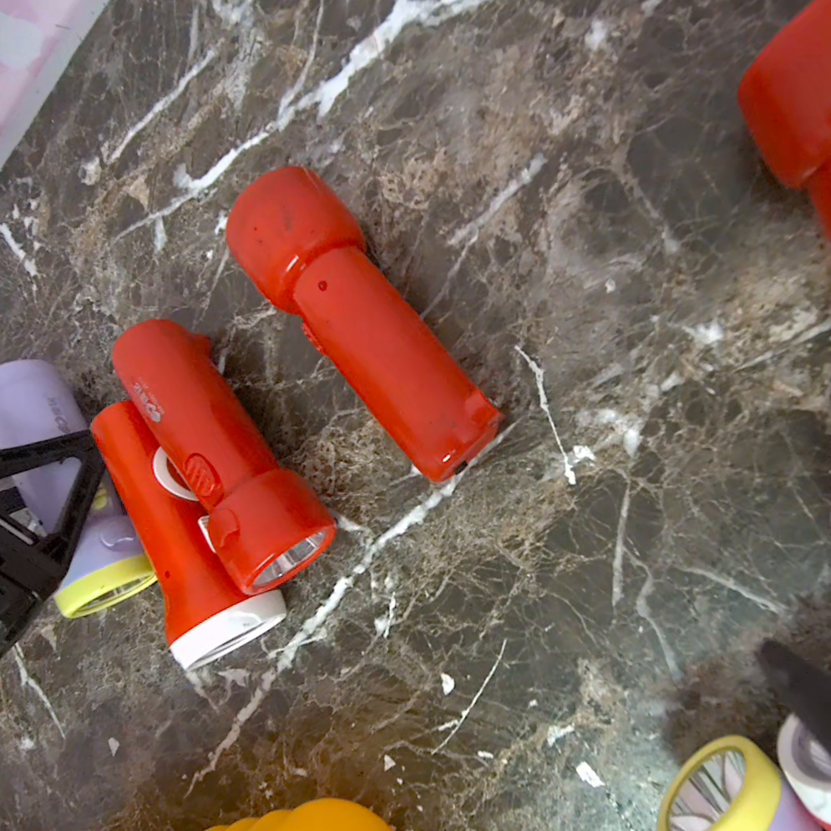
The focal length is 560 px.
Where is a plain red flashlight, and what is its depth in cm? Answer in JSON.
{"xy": [295, 235], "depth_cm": 21.1}
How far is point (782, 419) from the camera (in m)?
0.196
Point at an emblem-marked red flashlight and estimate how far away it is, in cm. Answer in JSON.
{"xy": [272, 528], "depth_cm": 22.6}
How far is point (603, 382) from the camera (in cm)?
21.0
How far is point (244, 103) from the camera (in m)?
0.252
